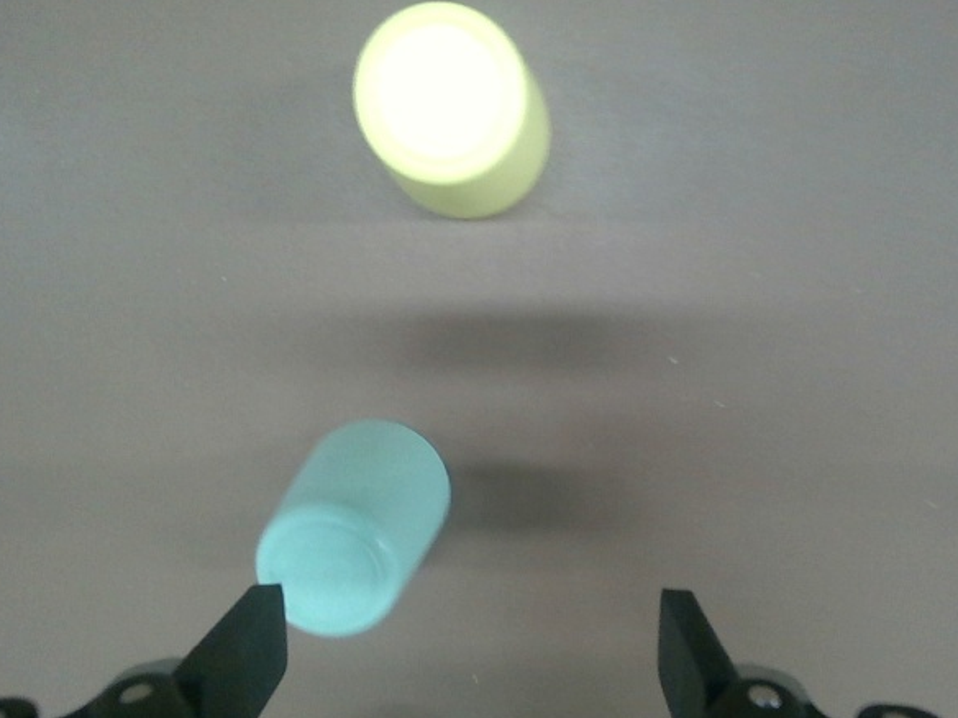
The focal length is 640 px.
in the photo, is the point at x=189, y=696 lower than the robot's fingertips Yes.
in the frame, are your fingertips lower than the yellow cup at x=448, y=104 Yes.
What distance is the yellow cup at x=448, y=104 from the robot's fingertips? 0.153m from the fingertips.
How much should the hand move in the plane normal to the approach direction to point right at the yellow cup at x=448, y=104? Shift 0.012m left and 0.141m up.
